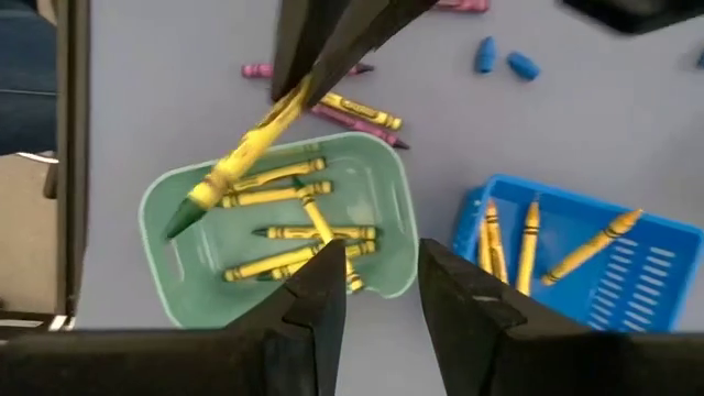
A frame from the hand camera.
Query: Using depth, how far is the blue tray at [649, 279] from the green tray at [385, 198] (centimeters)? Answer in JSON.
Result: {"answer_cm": 19.5}
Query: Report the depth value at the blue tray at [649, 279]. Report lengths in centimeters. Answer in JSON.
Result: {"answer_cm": 25.2}
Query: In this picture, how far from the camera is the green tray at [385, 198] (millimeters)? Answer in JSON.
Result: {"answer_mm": 261}
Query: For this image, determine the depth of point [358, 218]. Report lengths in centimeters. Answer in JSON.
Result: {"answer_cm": 26.9}
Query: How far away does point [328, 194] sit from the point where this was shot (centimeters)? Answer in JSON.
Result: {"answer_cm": 26.6}
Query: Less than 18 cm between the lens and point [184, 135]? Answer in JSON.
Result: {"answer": false}
